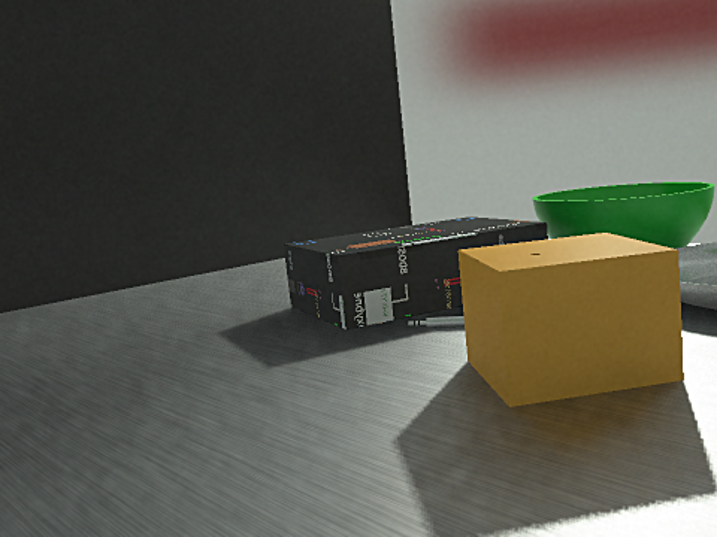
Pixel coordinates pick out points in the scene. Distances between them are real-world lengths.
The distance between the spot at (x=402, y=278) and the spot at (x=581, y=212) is 17.7cm.
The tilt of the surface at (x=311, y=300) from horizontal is 90 deg.
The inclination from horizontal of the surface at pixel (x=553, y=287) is 90 deg.
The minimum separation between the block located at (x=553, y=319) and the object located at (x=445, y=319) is 7.7cm.
